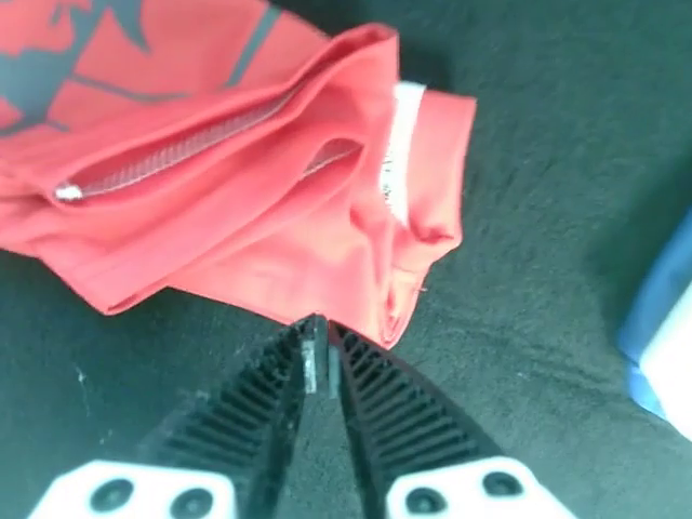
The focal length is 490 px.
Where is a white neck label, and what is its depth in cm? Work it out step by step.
Location: (402, 142)
Edges: (391, 213), (409, 82)
Size in the image = √((409 − 391)² + (213 − 82)²) = 132 px
True size ≈ 4.3 cm
Distance from the camera = focal length × true size / size in the image = 490 × 4.3 / 132 = 16.0 cm
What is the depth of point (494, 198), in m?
0.20
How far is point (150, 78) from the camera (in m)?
0.17
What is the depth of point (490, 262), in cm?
20.4
